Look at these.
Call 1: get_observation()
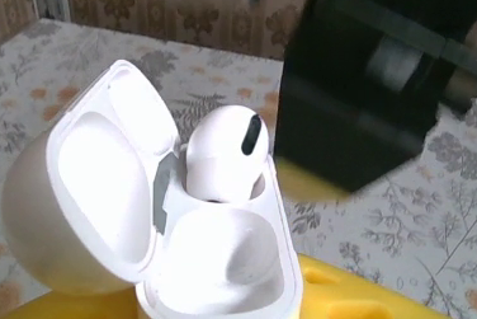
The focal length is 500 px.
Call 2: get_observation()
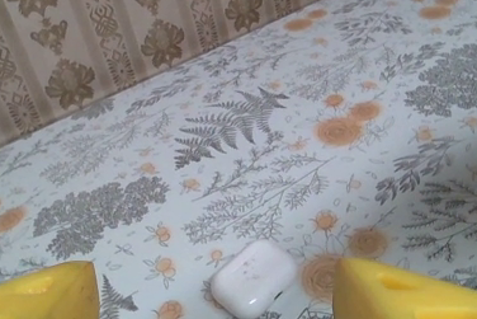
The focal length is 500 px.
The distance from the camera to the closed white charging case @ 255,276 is 0.339 m.
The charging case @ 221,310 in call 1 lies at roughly 0.061 m from the camera.
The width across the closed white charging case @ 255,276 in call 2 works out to 0.040 m.
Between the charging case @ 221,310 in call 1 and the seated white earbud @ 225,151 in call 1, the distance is 0.030 m.
